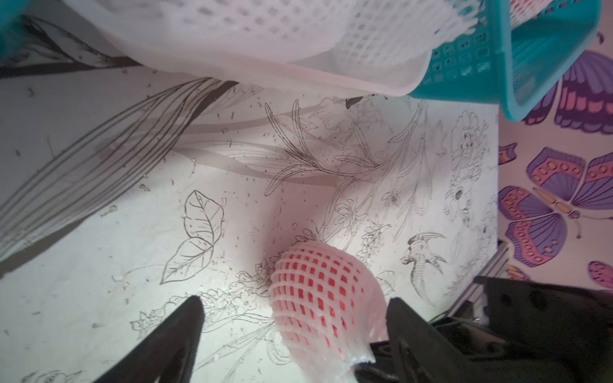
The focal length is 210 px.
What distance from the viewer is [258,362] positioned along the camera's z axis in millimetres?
201

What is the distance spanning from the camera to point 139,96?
136 millimetres

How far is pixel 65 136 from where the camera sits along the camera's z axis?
12.1cm

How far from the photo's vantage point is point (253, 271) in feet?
0.618

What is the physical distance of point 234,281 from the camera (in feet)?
0.593

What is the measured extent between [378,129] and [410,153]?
0.229 feet

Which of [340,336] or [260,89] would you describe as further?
[260,89]

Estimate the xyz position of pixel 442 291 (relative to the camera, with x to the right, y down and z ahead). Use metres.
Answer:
(0.259, 0.172, 0.379)

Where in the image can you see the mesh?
[318,292]

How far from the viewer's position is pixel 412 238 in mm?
312

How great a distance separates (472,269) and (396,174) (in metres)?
0.330

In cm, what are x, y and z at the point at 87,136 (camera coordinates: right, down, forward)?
(-12.2, -2.8, 12.5)

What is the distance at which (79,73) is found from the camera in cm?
12.1

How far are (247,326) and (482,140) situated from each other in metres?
0.484

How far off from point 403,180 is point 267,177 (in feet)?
0.643

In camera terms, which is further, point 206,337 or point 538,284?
point 206,337

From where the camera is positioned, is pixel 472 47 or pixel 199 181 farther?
pixel 472 47

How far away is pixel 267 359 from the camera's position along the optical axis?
206 millimetres
